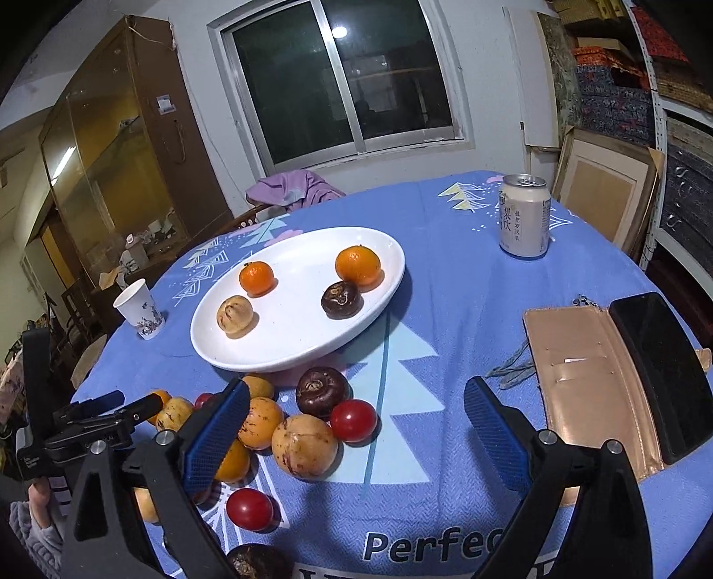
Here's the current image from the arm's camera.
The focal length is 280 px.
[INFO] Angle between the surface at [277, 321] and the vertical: 89 degrees
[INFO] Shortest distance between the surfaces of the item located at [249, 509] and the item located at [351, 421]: 62 mm
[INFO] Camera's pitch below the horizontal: 34 degrees
